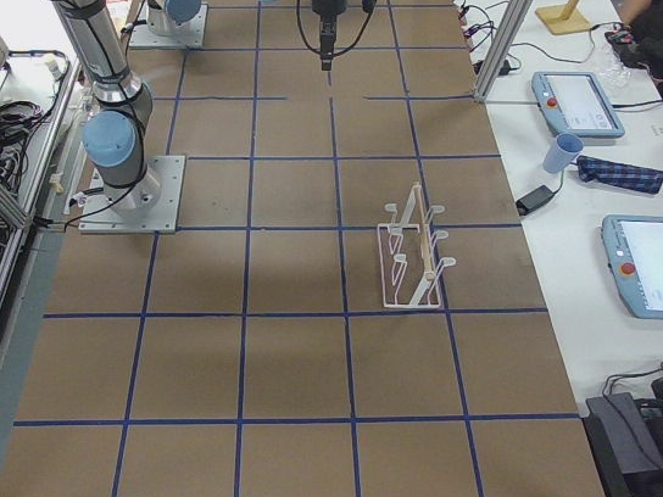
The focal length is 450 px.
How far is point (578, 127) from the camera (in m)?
1.408
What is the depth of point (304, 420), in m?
0.944
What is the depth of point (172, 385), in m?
0.981
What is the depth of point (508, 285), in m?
1.089
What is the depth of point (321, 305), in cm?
107.3
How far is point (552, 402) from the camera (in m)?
0.955
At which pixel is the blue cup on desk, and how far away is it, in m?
(564, 146), 1.301 m
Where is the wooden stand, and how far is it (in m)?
(558, 20), 1.711 m
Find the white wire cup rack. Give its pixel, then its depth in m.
(411, 271), 1.115 m
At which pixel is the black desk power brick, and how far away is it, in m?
(538, 196), 1.292 m
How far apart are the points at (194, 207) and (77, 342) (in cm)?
44.1
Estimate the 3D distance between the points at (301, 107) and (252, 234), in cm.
48.0
